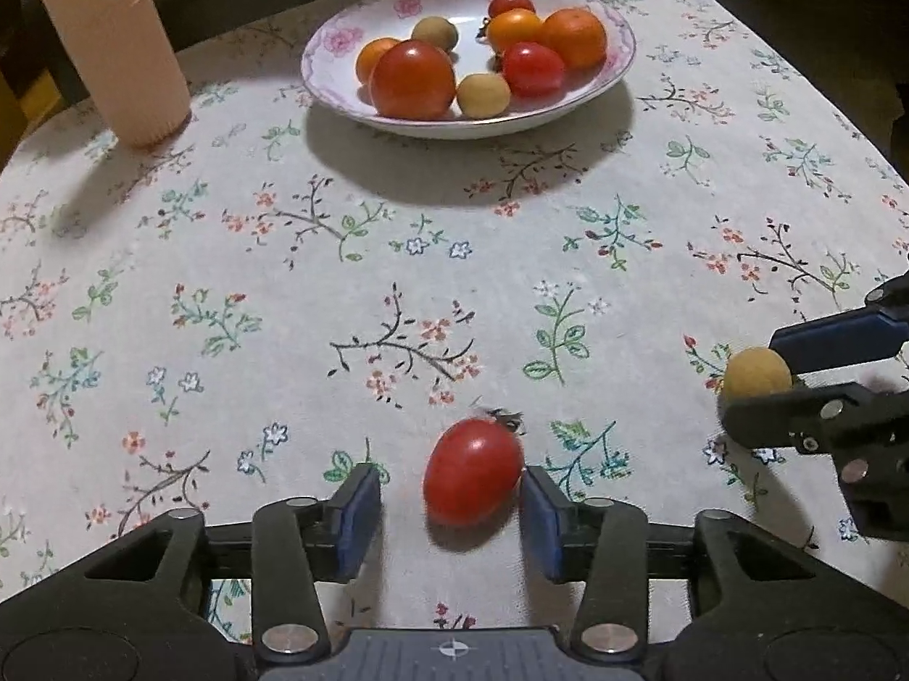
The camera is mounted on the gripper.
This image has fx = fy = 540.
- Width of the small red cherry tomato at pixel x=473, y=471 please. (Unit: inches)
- Best guess: 1.0 in.
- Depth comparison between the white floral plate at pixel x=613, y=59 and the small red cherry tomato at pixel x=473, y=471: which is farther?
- I think the white floral plate.
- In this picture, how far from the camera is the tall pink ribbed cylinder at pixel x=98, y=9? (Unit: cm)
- I'd say 20.0 cm.
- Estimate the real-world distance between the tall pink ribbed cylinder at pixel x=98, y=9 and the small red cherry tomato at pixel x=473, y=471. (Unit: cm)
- Straight line: 29.7 cm.
